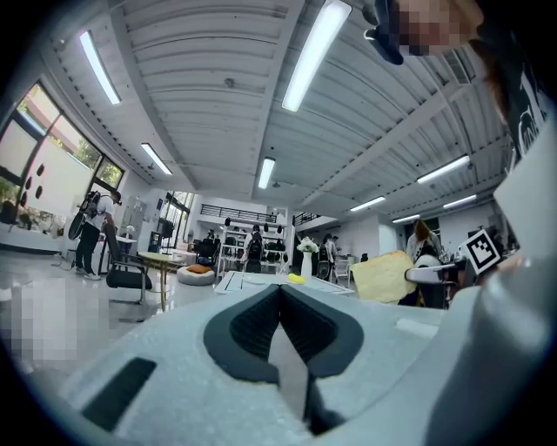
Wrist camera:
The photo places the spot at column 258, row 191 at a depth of 4.4 m.
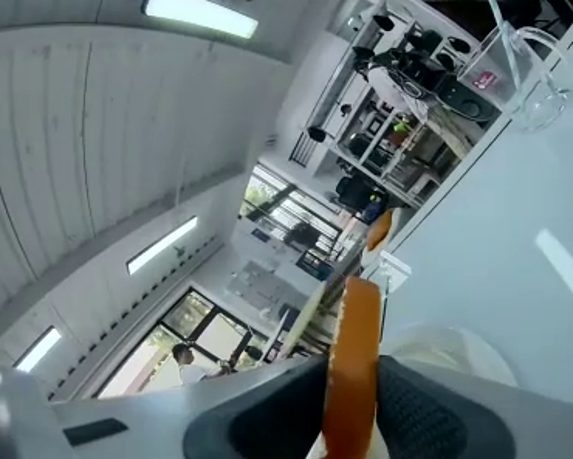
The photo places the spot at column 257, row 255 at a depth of 5.2 m.
